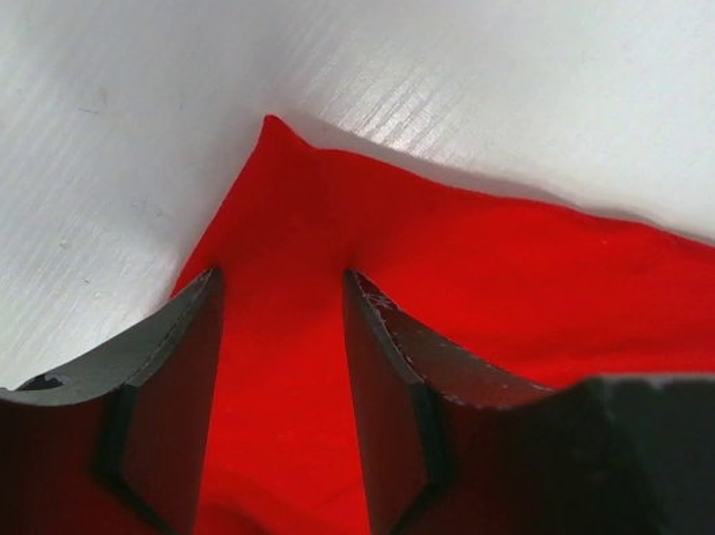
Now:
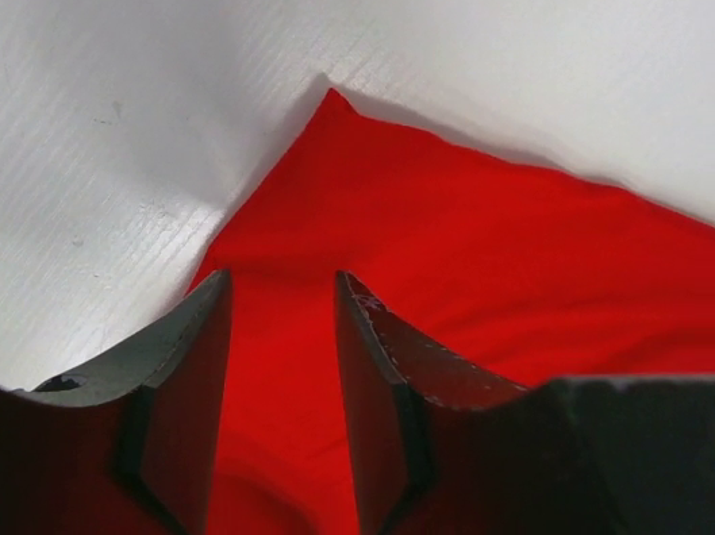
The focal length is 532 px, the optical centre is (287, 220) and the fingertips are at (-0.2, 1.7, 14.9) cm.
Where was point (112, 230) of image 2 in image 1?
[101, 231]
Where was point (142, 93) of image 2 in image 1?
[130, 80]
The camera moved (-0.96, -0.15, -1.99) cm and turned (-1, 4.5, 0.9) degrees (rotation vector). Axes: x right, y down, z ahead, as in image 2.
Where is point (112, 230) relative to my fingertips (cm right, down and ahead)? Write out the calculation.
In image 1: (101, 231)
Lens distortion: small
Without the rotation = (101, 231) rotated by (1, -4.5, -0.9) degrees = (53, 225)
Parallax in x = 53 - 112 = -59 px
Pixels from centre = 53 - 287 = -234 px
Depth = (focal length · move right - pixels from centre · move ahead) / parallax = (532 · (-0.96) - (-234) · (-1.99)) / (-59) = (-510.72 - 465.66) / (-59) = -976.38 / (-59) = 16.5 cm
Right of the camera = (x - centre x) · depth / focal length = (112 - 287) · 16.5 / 532 = -5.4 cm
Down from the camera = (y - centre y) · depth / focal length = (230 - 220) · 16.5 / 532 = 0.3 cm
Offset = (right, down, depth) - fingertips = (-5.4, 0.3, 16.5) - (-0.2, 1.7, 14.9) = (-5.2, -1.4, 1.6) cm
If I closed now, would that point be between the fingertips? no
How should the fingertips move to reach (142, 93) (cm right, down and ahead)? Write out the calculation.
In image 1: (130, 80)
Lens distortion: small
Without the rotation = (130, 80) rotated by (1, -4.5, -0.9) degrees = (80, 69)
Parallax in x = 80 - 142 = -62 px
Pixels from centre = 80 - 287 = -207 px
Depth = (focal length · move right - pixels from centre · move ahead) / parallax = (532 · (-0.96) - (-207) · (-1.99)) / (-62) = (-510.72 - 411.93) / (-62) = -922.65 / (-62) = 14.9 cm
Right of the camera = (x - centre x) · depth / focal length = (142 - 287) · 14.9 / 532 = -4.1 cm
Down from the camera = (y - centre y) · depth / focal length = (93 - 220) · 14.9 / 532 = -3.6 cm
Offset = (right, down, depth) - fingertips = (-4.1, -3.6, 14.9) - (-0.2, 1.7, 14.9) = (-3.9, -5.3, 0.0) cm
If I closed now, would that point be between the fingertips? no
